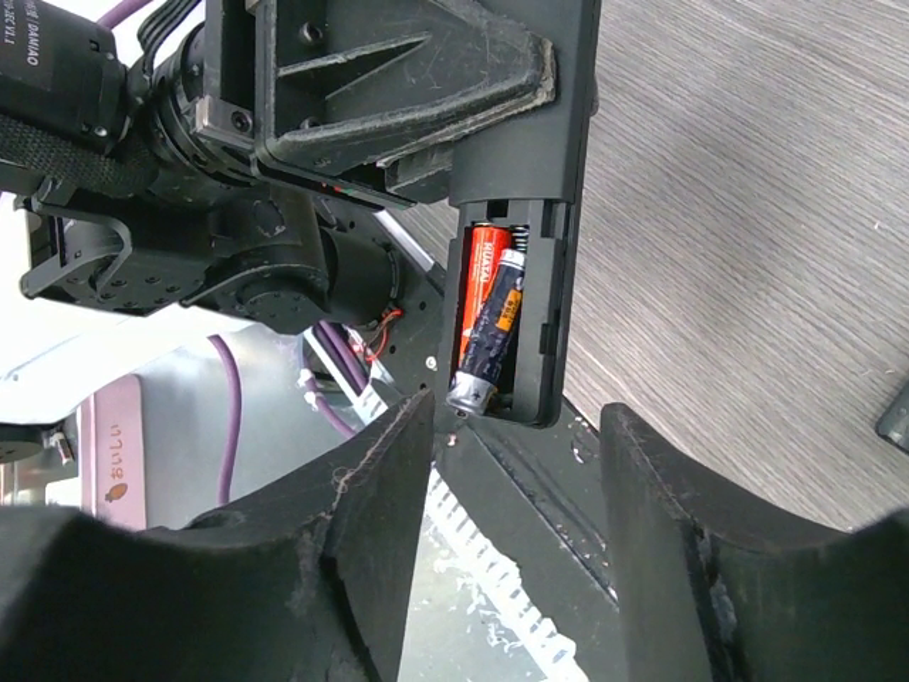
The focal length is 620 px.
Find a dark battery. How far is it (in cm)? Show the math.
Location: (475, 382)
Endpoints: (464, 409), (525, 256)
Apparent span = √((525 - 464)² + (409 - 256)²) = 165 px
Actual span ≈ 4.1 cm
Distance from the camera = focal length × actual span / apparent span = 620 × 4.1 / 165 = 15.4 cm
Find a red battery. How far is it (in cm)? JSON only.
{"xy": [490, 237], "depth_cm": 15.8}
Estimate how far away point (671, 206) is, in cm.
34.7
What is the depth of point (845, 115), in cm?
30.2
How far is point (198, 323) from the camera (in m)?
0.357
